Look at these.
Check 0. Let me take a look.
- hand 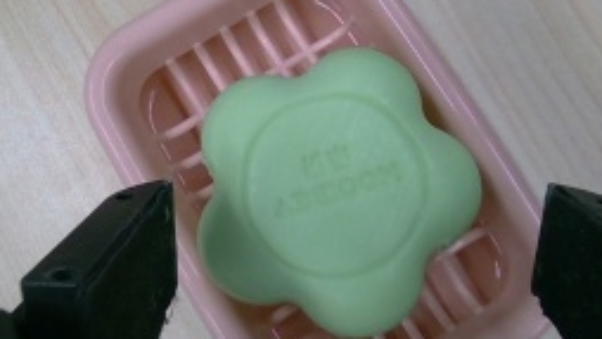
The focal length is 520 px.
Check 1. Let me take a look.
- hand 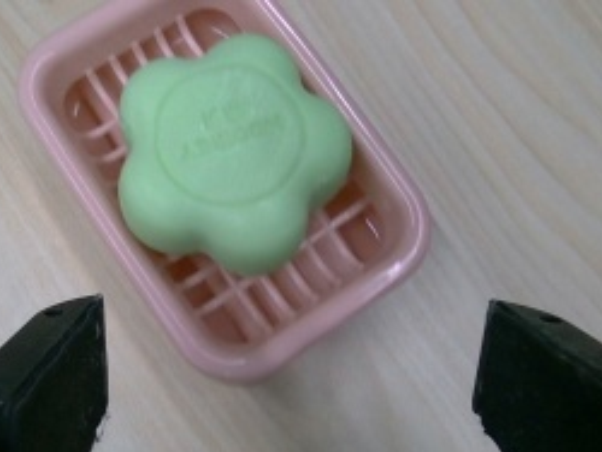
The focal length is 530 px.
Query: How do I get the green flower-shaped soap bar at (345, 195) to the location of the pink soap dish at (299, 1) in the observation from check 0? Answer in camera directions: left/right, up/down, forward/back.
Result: Left by 10 millimetres, up by 53 millimetres, forward by 38 millimetres
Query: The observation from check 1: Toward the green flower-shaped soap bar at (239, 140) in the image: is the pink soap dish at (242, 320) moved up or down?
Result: Up
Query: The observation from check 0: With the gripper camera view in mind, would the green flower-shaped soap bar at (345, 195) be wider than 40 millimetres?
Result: Yes
